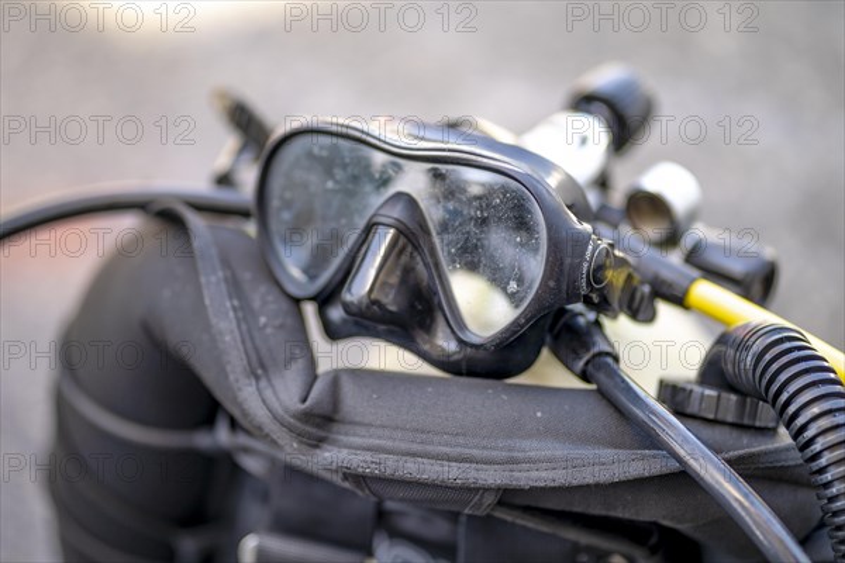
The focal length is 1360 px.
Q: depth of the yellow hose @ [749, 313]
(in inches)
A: The yellow hose @ [749, 313] sits 24.5 inches from the camera.
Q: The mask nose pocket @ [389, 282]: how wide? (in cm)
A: Measured across, the mask nose pocket @ [389, 282] comes to 4.7 centimetres.
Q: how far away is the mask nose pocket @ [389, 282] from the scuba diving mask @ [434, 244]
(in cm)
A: The vector from the scuba diving mask @ [434, 244] to the mask nose pocket @ [389, 282] has a length of 2.8 centimetres.
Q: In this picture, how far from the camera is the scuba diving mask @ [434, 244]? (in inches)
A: In camera coordinates, the scuba diving mask @ [434, 244] has a depth of 24.8 inches.
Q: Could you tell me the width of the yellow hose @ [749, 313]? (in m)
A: Edge to edge, the yellow hose @ [749, 313] spans 0.011 metres.
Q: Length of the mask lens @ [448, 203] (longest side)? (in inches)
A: The object referred to as the mask lens @ [448, 203] is roughly 5.2 inches long.
